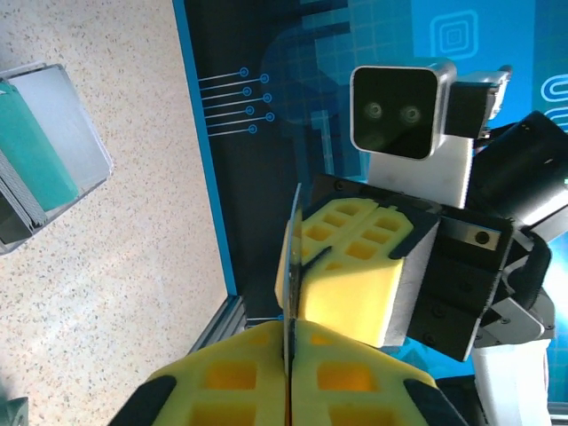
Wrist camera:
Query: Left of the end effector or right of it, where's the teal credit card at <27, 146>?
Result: left
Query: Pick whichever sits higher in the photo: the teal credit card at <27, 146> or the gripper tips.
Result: the teal credit card at <27, 146>
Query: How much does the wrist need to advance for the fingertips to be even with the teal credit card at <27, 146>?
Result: 0.166m
